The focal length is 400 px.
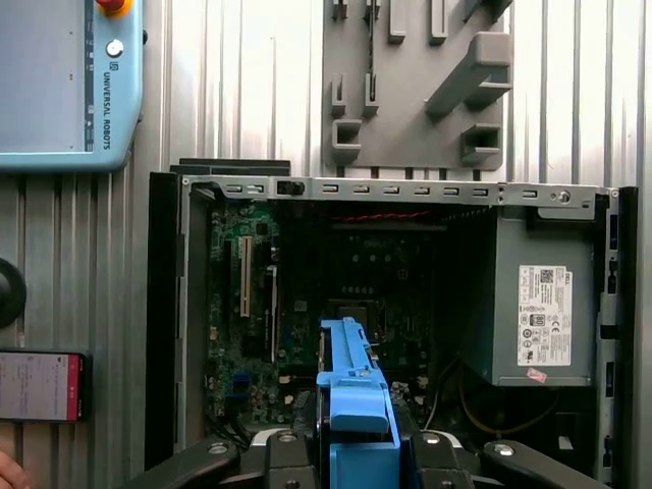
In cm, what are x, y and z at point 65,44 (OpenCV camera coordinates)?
(-26.9, -21.2, 41.3)

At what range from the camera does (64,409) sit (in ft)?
1.435

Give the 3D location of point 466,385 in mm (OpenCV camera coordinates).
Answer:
(160, 156, 457)

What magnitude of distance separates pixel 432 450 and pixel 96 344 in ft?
1.482

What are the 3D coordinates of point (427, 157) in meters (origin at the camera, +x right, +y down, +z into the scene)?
(0.115, -0.104, 0.456)

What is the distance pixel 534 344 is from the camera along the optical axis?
1.015 ft

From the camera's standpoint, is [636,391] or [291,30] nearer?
[636,391]

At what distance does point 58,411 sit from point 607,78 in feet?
2.399

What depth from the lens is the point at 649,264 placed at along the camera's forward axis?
0.467m

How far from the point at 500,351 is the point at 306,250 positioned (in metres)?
0.220

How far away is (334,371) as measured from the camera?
163mm

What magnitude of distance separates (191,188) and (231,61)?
0.235 meters

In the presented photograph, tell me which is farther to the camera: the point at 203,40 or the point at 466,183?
the point at 203,40

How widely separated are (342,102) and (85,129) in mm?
270

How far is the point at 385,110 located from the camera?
45.3 cm

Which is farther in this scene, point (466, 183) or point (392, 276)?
point (392, 276)

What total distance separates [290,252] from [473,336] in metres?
0.204

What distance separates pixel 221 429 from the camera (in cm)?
40.1

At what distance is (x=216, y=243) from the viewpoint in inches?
17.22

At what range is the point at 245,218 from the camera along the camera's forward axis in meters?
0.440

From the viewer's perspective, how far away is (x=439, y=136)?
456 millimetres
